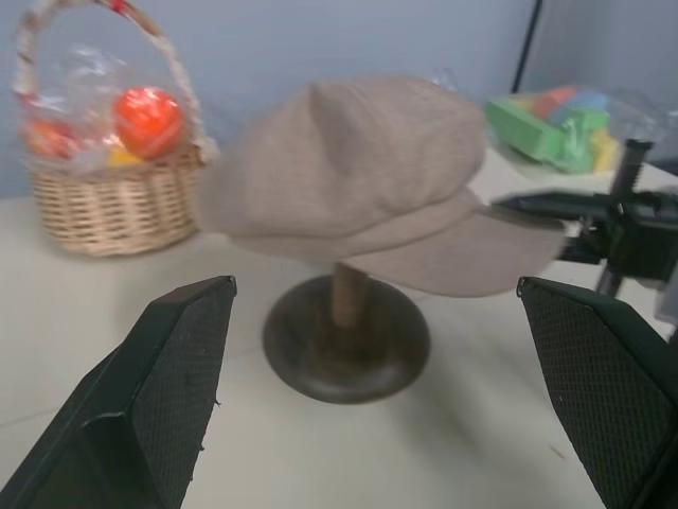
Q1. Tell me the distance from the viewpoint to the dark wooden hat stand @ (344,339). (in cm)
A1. It's 36.3 centimetres away.

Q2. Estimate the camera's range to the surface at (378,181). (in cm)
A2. Roughly 21.9 centimetres from the viewpoint.

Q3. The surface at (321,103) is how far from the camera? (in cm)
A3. It's roughly 23.5 centimetres from the lens.

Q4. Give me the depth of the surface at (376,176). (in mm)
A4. 218 millimetres, roughly.

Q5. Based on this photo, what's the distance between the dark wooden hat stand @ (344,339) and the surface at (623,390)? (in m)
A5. Just about 0.303 metres.

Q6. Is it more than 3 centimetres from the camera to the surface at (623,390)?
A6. Yes.

